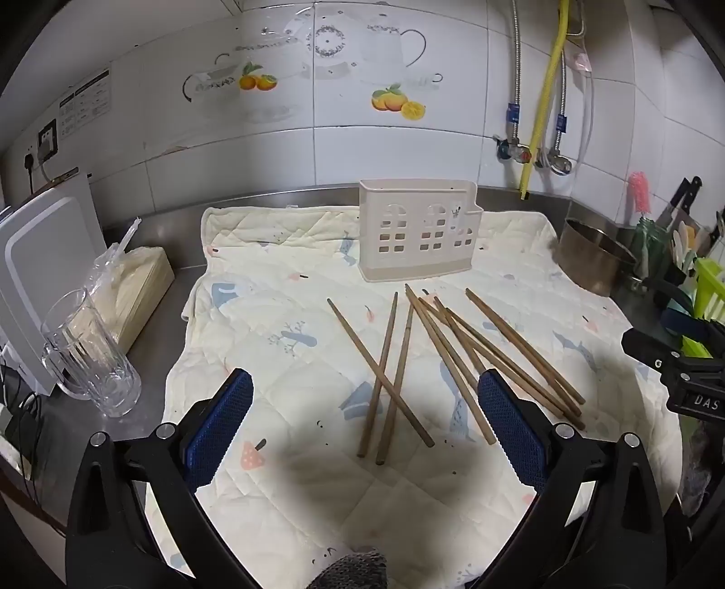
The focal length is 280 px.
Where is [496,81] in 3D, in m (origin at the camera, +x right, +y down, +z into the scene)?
(0.264, -0.424, 0.391)

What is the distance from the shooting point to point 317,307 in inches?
14.52

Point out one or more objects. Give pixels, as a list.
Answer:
- glass mug (85, 354)

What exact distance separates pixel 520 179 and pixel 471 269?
0.950 ft

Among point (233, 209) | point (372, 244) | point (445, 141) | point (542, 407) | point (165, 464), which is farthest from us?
point (445, 141)

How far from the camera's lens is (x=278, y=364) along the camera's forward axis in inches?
11.29

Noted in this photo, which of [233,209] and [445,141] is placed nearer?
[233,209]

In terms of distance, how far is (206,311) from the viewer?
336 millimetres

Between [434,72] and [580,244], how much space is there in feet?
1.350

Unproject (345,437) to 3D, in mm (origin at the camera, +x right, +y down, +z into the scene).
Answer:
(-17, 127, 222)

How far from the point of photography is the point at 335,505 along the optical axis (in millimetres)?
169

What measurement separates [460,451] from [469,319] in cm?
18.8

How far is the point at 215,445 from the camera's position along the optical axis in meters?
0.069

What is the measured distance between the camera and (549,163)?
479mm

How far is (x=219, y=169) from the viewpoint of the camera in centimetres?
41.3

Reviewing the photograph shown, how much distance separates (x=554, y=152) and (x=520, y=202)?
153 millimetres

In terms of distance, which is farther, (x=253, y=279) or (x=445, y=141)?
(x=445, y=141)

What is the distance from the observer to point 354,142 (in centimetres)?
44.0
